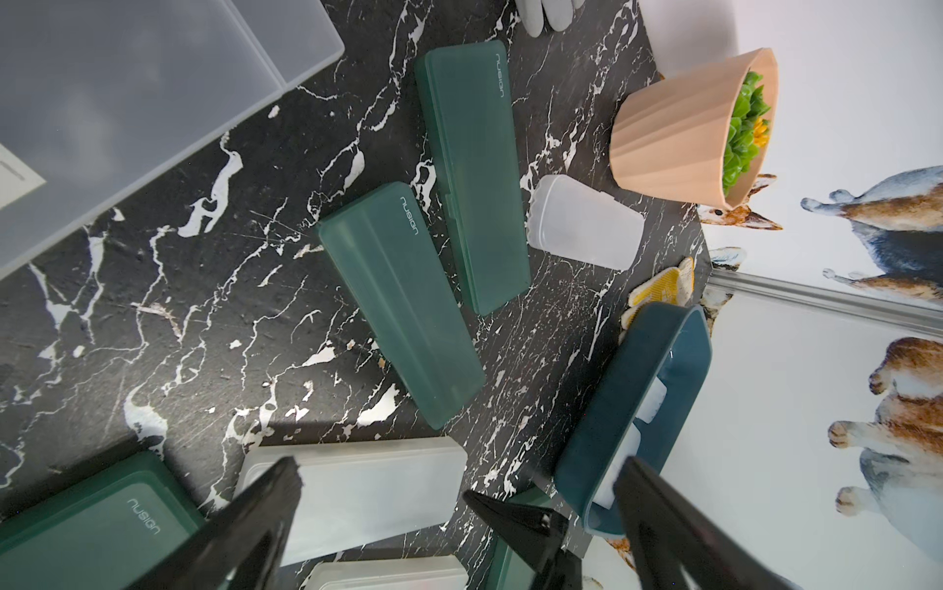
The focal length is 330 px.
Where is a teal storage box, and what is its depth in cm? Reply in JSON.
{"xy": [463, 80], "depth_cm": 23.1}
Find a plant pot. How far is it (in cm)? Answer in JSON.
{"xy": [673, 119], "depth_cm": 32.5}
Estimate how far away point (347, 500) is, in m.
0.256
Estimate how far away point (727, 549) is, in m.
0.060
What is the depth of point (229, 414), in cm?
21.5
